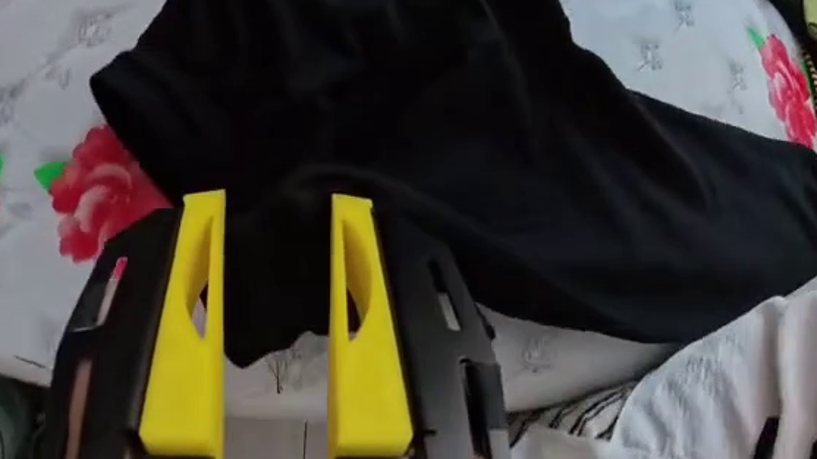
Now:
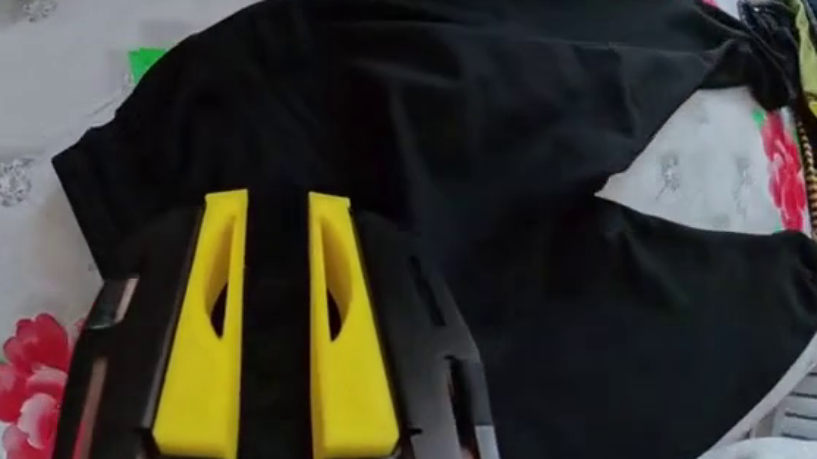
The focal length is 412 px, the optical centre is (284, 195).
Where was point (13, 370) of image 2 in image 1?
[78, 169]
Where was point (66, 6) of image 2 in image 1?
out of view
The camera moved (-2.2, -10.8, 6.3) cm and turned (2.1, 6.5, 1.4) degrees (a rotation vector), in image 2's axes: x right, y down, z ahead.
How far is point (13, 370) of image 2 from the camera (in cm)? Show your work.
Match in image 1: (78, 169)
Lens distortion: too large to triangulate
Estimated depth ≈ 19.9 cm
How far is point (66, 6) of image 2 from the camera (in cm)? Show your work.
Match in image 1: out of view, so can't triangulate
Estimated depth ≈ 24.0 cm
